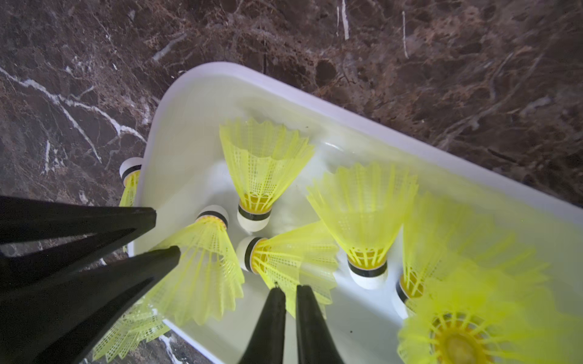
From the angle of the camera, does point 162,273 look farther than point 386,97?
No

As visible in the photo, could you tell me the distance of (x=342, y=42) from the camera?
0.484 feet

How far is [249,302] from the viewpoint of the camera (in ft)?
0.566

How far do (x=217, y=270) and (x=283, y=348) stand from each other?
88 mm

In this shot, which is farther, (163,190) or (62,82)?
(62,82)

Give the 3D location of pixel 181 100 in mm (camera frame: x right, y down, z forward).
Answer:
(-68, -47, 127)

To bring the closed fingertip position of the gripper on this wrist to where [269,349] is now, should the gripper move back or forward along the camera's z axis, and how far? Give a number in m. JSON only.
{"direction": "back", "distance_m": 0.035}

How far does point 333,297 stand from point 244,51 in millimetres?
205

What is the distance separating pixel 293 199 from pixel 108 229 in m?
0.118

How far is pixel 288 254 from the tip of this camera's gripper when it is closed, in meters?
0.042

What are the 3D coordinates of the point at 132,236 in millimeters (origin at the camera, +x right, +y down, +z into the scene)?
(-99, 32, 127)

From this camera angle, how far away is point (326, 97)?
0.155m

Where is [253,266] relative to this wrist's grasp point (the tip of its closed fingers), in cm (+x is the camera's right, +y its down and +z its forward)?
(-2.7, 0.7, 5.2)

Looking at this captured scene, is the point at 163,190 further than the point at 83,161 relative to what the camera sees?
No

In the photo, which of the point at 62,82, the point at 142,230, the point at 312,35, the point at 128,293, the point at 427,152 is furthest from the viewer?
the point at 62,82

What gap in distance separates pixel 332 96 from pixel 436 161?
0.092 metres

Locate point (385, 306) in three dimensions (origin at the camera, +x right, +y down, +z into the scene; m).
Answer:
(0.075, 0.093, 0.161)

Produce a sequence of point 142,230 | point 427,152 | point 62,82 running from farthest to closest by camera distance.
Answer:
point 62,82, point 142,230, point 427,152

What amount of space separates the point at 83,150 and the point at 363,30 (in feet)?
1.022

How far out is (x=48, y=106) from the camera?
9.54 inches

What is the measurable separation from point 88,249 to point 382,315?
20.4cm

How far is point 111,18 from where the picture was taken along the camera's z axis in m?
0.200

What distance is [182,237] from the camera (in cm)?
13.6

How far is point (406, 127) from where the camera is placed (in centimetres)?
14.3

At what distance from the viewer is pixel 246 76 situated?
0.102m

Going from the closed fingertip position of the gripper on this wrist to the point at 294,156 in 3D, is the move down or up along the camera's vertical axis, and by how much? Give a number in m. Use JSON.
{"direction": "up", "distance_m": 0.066}

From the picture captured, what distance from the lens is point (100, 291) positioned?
0.083m
